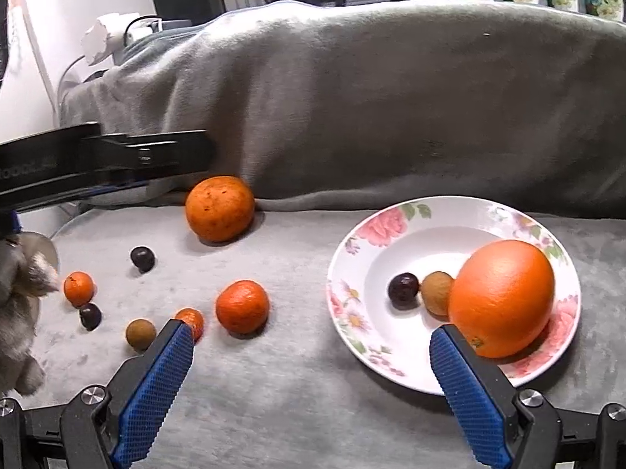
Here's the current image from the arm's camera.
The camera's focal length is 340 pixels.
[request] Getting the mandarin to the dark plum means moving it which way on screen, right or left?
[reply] Right
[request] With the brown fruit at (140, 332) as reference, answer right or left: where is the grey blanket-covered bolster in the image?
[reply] Right
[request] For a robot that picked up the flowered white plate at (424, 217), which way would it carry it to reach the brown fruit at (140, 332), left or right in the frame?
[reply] Left
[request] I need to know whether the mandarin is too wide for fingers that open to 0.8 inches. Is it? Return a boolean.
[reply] True
